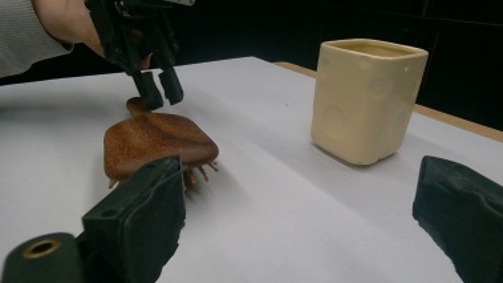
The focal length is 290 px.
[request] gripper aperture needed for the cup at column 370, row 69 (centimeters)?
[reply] 9.6
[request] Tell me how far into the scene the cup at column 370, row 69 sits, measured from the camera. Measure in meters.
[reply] 0.239
